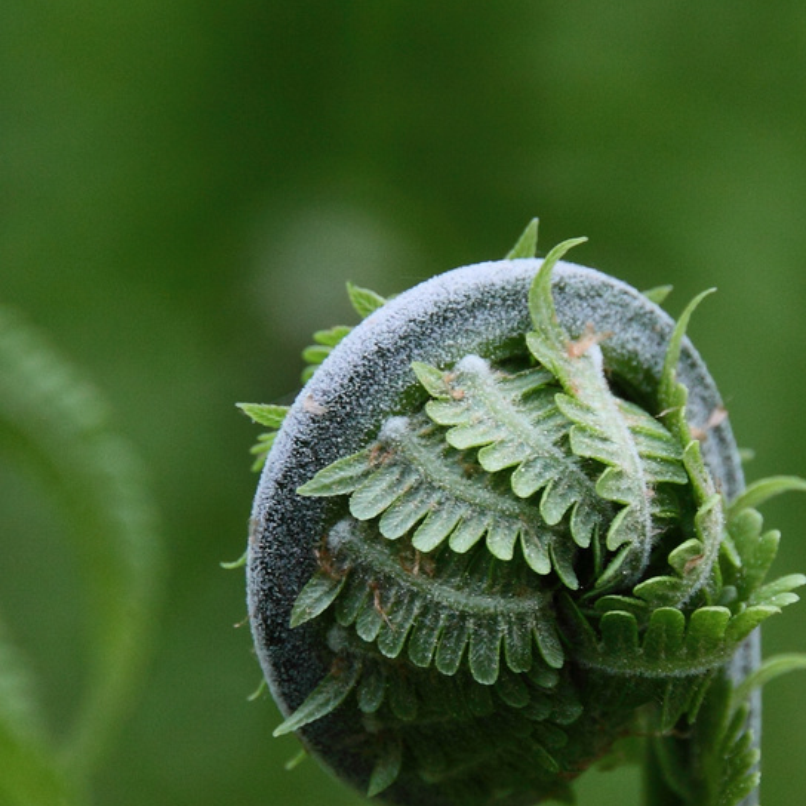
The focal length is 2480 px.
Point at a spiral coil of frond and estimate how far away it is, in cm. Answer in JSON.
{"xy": [503, 540], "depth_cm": 17.1}
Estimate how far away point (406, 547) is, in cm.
17.4
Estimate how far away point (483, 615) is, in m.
0.173
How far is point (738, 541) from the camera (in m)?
0.181
